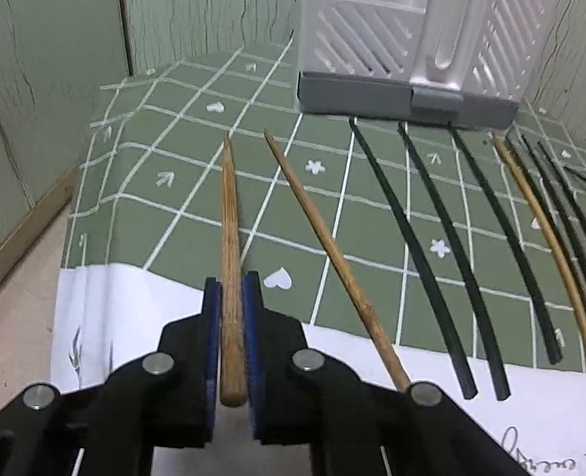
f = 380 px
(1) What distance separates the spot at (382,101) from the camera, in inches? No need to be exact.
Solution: 13 in from the camera.
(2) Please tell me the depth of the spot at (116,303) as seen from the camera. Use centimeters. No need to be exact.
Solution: About 19 cm from the camera.
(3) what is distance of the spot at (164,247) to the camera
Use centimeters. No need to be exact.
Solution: That's 22 cm.
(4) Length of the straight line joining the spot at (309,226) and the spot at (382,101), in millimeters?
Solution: The distance is about 154 mm.
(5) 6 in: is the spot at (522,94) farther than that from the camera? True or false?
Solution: true
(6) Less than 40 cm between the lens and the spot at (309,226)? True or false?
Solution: true
